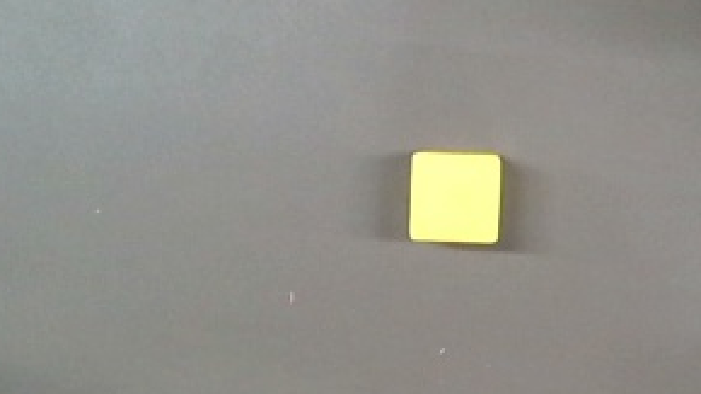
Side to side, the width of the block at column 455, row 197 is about fifty-one millimetres.
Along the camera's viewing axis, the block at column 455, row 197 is five hundred twenty-three millimetres out.
